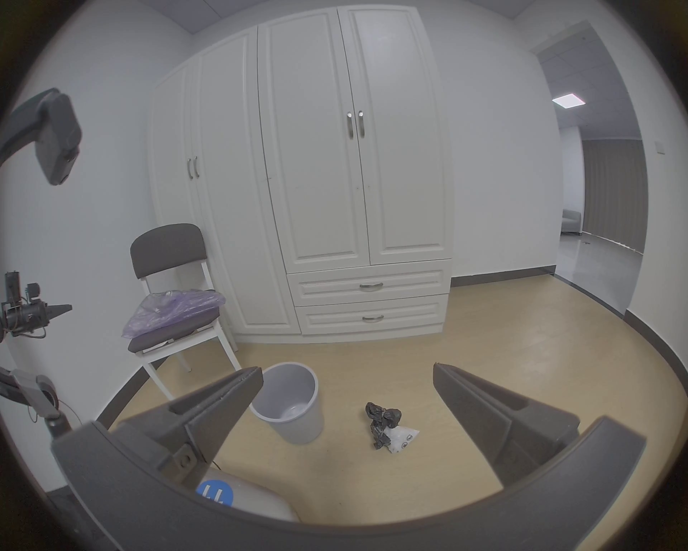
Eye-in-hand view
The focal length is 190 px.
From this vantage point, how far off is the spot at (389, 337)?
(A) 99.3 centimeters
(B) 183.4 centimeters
A
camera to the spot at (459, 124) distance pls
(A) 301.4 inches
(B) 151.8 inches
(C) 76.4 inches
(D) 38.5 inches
D
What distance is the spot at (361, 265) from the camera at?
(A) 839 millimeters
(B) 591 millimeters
A
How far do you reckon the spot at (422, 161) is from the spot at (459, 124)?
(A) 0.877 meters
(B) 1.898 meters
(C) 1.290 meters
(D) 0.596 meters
A
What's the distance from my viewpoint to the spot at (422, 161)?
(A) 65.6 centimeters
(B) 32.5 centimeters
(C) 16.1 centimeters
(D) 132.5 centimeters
A
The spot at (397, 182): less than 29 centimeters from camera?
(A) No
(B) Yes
A
